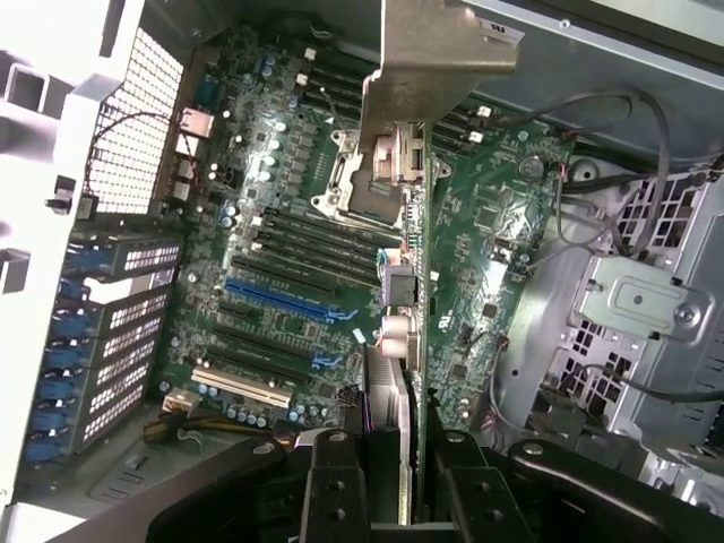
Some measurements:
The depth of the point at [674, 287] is 30.2 cm.
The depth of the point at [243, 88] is 36.0 cm.
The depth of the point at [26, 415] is 23.6 cm.
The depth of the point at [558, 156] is 36.8 cm.
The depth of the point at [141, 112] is 27.5 cm.
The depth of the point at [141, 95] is 27.9 cm.
